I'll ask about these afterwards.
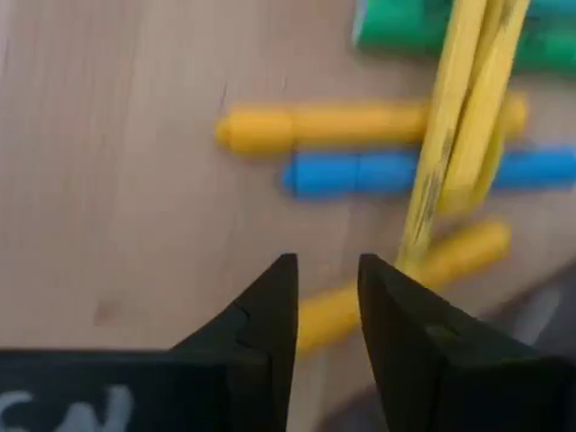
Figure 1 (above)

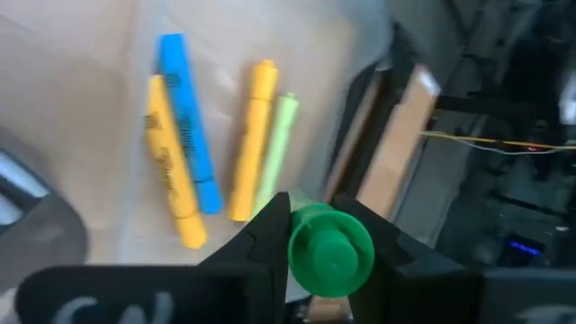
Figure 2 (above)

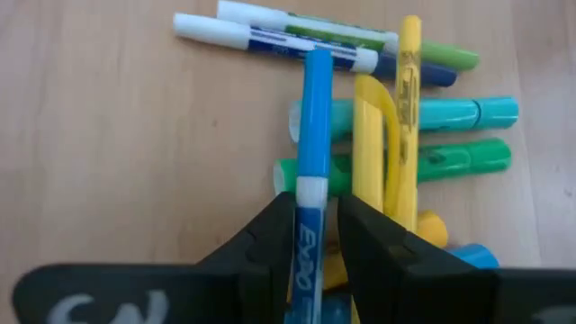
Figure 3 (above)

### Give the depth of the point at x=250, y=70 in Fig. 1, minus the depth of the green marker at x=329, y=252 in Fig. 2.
8.8 cm

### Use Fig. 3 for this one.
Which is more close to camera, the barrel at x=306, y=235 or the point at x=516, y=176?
the barrel at x=306, y=235

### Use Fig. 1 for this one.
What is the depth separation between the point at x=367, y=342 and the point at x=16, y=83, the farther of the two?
4.6 cm

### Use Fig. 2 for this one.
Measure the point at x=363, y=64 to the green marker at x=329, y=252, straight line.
26.1 cm

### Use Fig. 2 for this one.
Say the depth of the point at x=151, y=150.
19.2 cm

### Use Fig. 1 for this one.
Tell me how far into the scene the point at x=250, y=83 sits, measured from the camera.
15.4 cm

